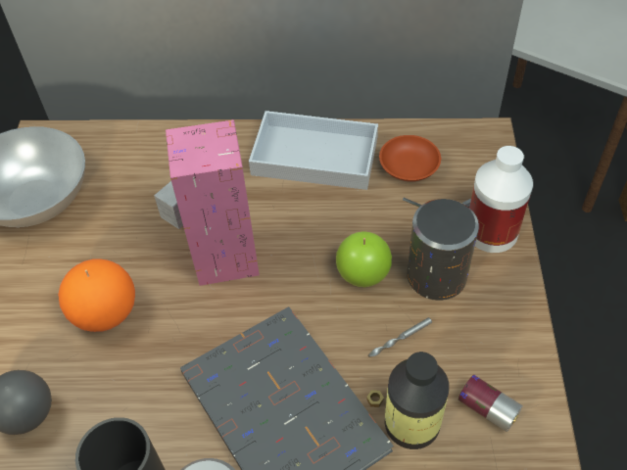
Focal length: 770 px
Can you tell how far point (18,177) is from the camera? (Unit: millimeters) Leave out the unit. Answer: 1055
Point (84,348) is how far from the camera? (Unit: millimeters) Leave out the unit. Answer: 898
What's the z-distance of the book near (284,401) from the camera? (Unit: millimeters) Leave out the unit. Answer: 832
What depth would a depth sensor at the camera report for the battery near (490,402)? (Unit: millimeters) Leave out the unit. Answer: 803
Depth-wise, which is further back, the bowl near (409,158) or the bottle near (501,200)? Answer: bowl
